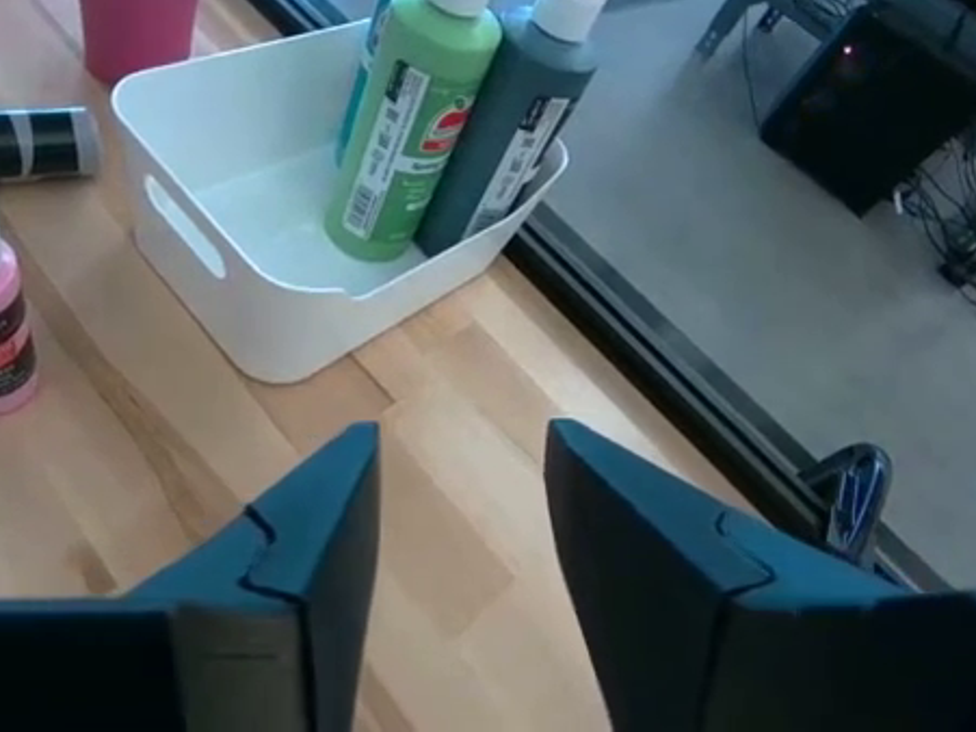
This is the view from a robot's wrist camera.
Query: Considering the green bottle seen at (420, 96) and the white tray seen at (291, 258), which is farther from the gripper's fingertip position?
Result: The white tray
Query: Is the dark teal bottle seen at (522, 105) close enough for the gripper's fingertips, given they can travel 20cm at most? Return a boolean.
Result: False
